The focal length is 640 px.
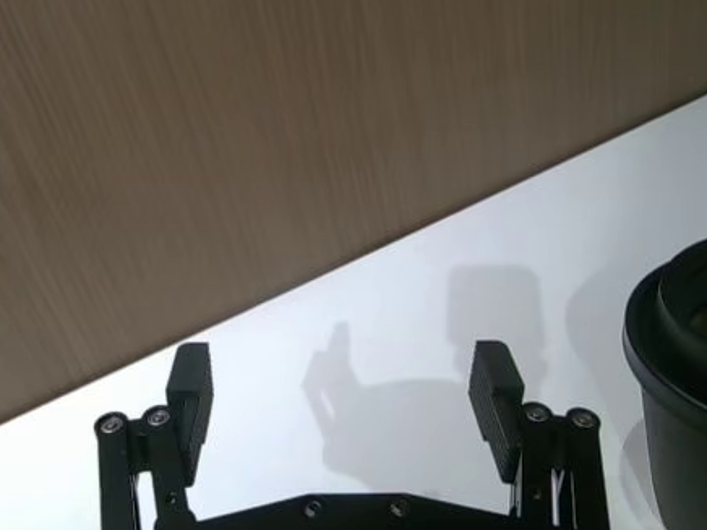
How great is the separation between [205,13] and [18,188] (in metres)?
0.13

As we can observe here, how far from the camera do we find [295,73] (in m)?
0.37

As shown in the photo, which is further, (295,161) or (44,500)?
(295,161)

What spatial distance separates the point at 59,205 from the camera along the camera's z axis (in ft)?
1.09

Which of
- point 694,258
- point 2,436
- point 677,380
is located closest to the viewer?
point 677,380

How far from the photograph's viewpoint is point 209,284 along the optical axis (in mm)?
402

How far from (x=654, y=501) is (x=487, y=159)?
0.903 feet

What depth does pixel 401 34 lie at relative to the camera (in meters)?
0.39

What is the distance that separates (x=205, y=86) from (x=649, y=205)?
0.30 meters

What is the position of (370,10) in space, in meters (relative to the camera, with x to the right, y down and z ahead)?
(0.010, -0.153, 0.377)

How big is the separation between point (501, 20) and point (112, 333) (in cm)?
32.5

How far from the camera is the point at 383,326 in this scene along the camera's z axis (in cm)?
37.9

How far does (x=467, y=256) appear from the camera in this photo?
16.55 inches

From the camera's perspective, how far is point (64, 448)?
1.125 feet

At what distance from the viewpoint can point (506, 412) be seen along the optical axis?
167 mm

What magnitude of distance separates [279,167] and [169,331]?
0.411 feet

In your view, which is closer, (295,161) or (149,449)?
(149,449)

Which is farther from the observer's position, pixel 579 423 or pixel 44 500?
pixel 44 500

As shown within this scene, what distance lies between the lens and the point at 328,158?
405 millimetres

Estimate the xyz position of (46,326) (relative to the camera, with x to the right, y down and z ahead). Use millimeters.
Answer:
(-177, 35, 359)

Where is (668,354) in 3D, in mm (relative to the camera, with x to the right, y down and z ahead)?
(90, 25, 188)

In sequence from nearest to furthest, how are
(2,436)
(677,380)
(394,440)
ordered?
(677,380) < (394,440) < (2,436)

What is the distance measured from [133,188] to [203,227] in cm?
5.0
